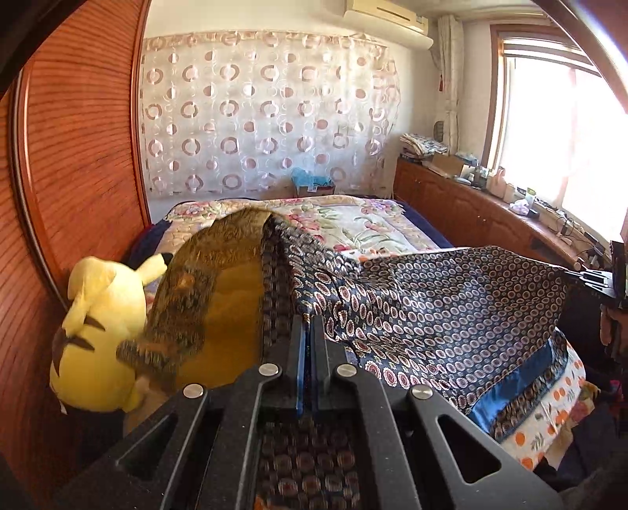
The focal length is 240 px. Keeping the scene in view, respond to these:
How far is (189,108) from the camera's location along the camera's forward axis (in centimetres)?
143.0

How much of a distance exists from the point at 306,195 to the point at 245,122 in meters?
0.783

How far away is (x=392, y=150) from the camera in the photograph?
6.568 feet

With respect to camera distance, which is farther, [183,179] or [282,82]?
[183,179]

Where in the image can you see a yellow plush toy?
(98, 337)

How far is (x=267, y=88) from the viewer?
1506 millimetres

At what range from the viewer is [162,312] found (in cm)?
23.6

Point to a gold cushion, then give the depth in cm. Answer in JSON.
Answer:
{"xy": [232, 298], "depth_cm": 24.7}

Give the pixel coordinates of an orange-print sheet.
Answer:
[550, 424]

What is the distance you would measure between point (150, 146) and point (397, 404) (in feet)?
7.175

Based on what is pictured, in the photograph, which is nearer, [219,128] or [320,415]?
[320,415]

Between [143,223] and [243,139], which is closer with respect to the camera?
[143,223]

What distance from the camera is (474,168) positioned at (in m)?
1.506

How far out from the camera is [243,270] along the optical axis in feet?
0.925

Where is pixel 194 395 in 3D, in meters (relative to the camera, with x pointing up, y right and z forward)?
(-0.041, -0.035, 0.061)

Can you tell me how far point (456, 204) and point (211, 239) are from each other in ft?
5.779

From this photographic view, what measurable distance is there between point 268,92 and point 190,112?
0.630 meters

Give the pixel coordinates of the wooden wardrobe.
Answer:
(79, 157)

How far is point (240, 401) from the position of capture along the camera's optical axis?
0.059 metres

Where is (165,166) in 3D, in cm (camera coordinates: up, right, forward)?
(80.1, -117.6, 163.9)

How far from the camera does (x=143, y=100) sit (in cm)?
125.1

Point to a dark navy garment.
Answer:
(451,306)
